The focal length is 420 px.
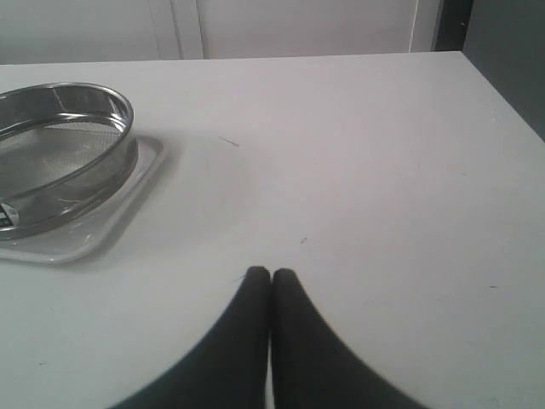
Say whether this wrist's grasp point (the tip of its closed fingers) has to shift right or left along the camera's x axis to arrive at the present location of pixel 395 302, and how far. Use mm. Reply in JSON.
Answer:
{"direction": "right", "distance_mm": 87}

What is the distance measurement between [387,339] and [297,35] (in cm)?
69.1

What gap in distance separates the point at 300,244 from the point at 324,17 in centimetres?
60.4

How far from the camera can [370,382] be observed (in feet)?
0.216

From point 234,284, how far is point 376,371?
11.5 centimetres

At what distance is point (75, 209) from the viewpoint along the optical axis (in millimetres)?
375

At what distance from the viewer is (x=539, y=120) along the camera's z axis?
18.19 inches

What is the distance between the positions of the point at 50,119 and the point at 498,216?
0.479 metres

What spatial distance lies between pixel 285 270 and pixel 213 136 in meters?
0.229

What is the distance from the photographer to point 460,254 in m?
0.325

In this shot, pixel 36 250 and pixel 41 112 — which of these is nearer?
pixel 36 250

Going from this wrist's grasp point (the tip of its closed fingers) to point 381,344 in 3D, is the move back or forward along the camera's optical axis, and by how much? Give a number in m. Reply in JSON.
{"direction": "forward", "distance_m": 0.147}

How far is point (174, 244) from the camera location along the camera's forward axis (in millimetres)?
352

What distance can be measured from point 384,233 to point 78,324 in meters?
0.240

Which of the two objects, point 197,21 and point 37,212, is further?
point 197,21

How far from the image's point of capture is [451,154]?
43.1cm

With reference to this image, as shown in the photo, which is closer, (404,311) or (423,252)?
(404,311)

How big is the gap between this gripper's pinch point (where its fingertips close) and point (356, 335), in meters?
0.176

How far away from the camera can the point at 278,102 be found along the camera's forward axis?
1.802ft

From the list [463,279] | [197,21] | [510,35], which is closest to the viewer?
[463,279]

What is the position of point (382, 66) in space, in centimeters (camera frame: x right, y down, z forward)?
(16.6, -17.8, 62.7)

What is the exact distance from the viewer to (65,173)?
1.434 feet

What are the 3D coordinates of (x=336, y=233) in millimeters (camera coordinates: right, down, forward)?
(55, 40, 350)

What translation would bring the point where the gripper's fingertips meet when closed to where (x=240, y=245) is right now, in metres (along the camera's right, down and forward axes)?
(-0.024, 0.018, 0.225)

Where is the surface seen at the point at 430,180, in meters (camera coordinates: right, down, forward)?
(0.151, -0.005, 0.400)

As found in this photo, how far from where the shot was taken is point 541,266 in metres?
0.311

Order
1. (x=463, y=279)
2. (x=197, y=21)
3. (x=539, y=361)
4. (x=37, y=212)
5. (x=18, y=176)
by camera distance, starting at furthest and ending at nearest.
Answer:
(x=197, y=21)
(x=18, y=176)
(x=37, y=212)
(x=463, y=279)
(x=539, y=361)
